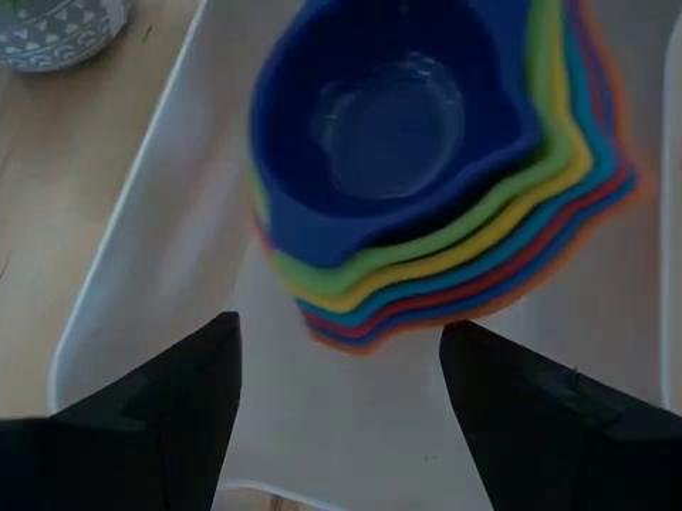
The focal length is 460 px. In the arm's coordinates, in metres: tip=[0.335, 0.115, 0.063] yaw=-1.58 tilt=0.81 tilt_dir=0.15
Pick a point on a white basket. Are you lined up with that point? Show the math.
White basket: at (350, 442)
Spot straight below the gripper: (367, 386)
Offset right in the image ~ -0.008 m
Offset up in the image ~ -0.018 m
Image right, in the arm's axes = (cos(yaw), sin(yaw)) = (cos(-1.58), sin(-1.58)) = (-0.009, -1.000)
Image up, in the arm's axes = (-sin(yaw), cos(yaw)) = (1.000, -0.009)
Move = offset right * image right + offset up * image up = -0.008 * (-0.009, -1.000) + (-0.018) * (1.000, -0.009) = (-0.018, 0.008) m
Target = tip + move = (0.335, 0.115) + (-0.018, 0.008) = (0.317, 0.123) m
Length of the move = sqrt((-0.018)**2 + 0.008**2) = 0.01970 m
Lined up (within 0.02 m)? 0.01970 < 0.02, so yes
